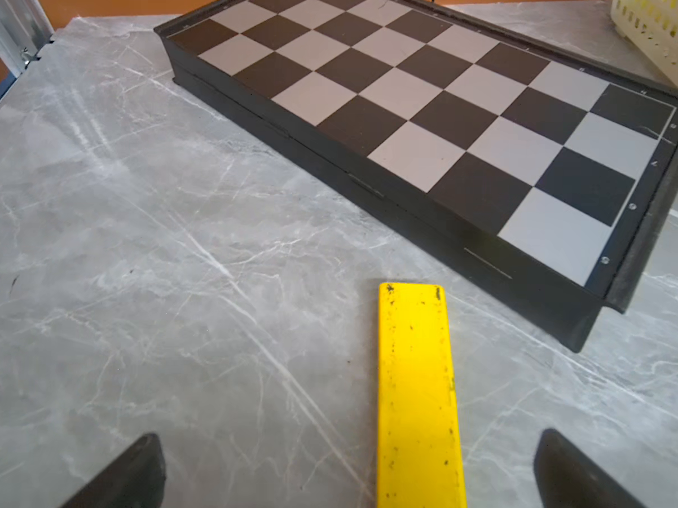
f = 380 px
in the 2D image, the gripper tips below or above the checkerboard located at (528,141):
below
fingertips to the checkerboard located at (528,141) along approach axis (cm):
13.2
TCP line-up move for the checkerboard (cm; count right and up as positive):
(+9.0, +4.2)
